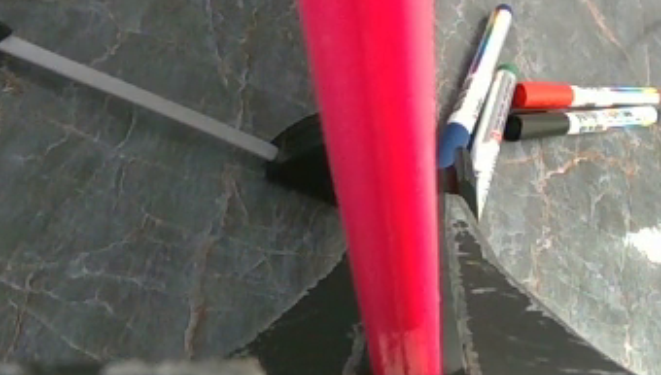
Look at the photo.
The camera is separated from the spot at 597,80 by 43cm.
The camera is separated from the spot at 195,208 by 24cm.
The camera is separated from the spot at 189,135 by 25cm.
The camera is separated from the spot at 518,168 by 35cm.
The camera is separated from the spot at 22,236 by 21cm.
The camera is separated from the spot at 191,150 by 25cm.
